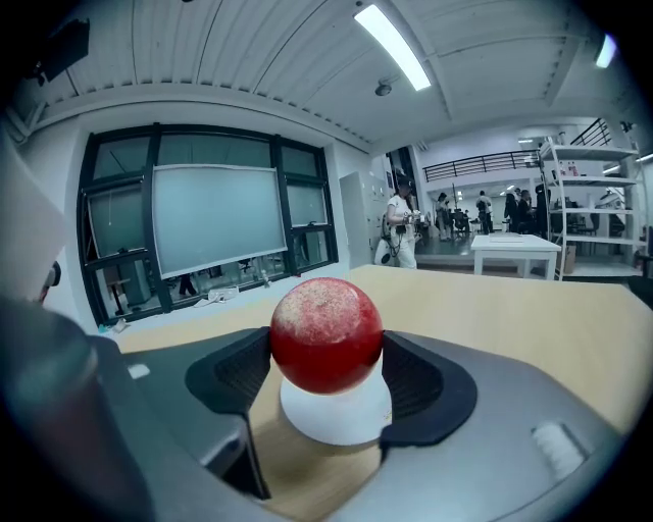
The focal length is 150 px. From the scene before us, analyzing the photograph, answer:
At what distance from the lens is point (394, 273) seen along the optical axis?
0.55 m

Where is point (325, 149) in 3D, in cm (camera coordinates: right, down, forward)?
(-2.8, -192.2, 241.7)

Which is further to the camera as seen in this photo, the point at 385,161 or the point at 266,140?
the point at 385,161

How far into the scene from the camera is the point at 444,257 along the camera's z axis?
2.40 meters

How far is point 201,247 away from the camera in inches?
56.96

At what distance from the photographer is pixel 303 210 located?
93.56 inches

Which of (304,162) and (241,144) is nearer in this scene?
(241,144)

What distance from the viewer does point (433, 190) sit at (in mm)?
4375

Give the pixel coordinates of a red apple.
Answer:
(328, 334)

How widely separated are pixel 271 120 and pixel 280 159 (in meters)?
0.55

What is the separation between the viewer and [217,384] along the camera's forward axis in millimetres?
44

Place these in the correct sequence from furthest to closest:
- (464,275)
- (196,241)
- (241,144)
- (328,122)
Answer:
(328,122), (241,144), (196,241), (464,275)

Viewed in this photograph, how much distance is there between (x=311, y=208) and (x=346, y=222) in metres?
0.62

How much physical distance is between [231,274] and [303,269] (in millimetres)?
1023

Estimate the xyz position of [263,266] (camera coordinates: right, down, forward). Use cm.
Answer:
(-88.2, 13.1, 203.7)

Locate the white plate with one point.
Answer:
(338, 412)

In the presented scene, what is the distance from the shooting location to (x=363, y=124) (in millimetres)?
2189

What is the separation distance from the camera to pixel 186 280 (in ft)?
4.54

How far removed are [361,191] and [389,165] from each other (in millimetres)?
2419
